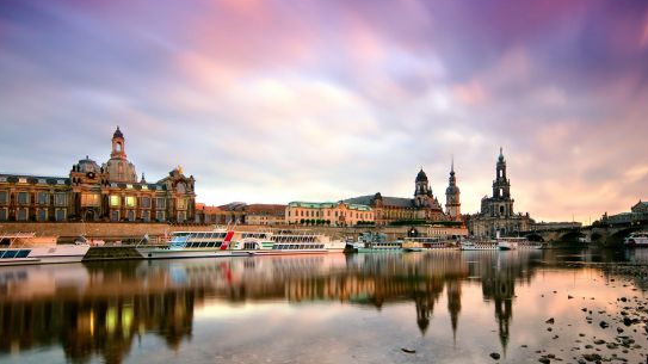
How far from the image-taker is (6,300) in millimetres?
30160

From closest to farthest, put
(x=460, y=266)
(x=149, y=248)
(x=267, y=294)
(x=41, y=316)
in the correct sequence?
(x=41, y=316) → (x=267, y=294) → (x=460, y=266) → (x=149, y=248)

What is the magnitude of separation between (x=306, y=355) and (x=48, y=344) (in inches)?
431

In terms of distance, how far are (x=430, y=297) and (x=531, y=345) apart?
1302 centimetres

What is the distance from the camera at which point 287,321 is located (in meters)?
24.3

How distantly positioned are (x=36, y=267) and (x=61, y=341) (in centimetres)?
4219

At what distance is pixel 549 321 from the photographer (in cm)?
2425

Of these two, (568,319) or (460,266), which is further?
(460,266)

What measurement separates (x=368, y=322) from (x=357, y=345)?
4.49 metres

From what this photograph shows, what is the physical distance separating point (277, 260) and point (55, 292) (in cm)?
4028

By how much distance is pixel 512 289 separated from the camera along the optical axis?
37248 mm

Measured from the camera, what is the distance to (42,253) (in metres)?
61.1

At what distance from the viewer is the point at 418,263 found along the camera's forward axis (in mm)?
68753

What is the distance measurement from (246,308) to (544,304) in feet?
61.9

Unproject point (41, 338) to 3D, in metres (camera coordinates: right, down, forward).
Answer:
(-12.52, 6.93, 20.13)

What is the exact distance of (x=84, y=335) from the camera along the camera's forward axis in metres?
20.6

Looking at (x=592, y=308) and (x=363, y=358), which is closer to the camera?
(x=363, y=358)

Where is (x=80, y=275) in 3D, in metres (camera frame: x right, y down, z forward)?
(-24.75, 9.48, 46.31)

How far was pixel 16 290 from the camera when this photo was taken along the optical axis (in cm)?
3471

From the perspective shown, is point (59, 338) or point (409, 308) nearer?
point (59, 338)

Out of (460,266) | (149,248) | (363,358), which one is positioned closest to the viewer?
(363,358)

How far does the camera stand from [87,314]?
82.9 ft

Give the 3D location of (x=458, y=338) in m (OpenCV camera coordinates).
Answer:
(6.05, 7.04, 20.81)
